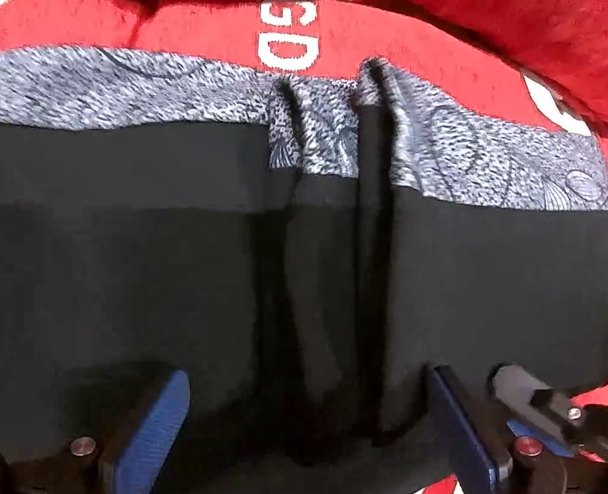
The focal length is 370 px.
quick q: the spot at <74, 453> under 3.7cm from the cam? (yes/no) no
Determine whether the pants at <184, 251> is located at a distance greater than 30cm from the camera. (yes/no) no
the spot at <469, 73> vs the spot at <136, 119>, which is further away the spot at <469, 73>
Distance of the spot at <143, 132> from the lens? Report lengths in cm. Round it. 13cm from the camera.
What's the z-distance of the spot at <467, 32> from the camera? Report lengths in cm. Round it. Close to 22cm.
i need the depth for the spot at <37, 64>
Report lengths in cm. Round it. Estimated at 11cm.
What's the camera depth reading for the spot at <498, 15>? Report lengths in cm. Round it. Maybe 19cm.
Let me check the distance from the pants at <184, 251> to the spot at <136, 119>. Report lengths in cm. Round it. The distance is about 6cm.
